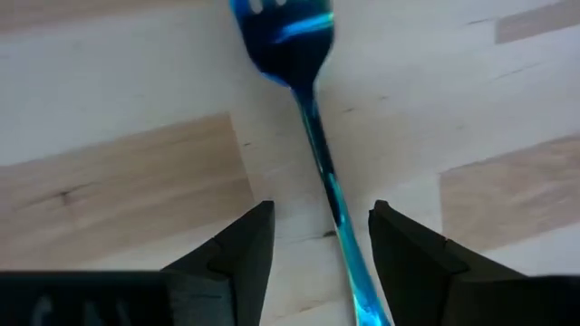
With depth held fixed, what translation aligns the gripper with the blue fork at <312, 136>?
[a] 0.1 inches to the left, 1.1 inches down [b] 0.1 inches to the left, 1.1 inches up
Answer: [b] 0.1 inches to the left, 1.1 inches up
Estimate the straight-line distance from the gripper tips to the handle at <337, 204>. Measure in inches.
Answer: 0.3 inches
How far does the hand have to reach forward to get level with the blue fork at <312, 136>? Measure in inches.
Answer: 0.2 inches
